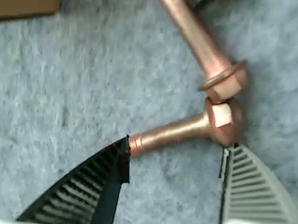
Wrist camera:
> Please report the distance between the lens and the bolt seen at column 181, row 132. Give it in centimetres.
13 centimetres.
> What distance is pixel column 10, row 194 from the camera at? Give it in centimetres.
22 centimetres.
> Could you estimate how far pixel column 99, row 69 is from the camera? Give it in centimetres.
14 centimetres.
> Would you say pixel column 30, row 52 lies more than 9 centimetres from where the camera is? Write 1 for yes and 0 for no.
1
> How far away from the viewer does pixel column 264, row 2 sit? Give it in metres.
0.10 metres.
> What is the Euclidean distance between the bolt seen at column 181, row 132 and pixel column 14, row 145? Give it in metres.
0.12 metres.
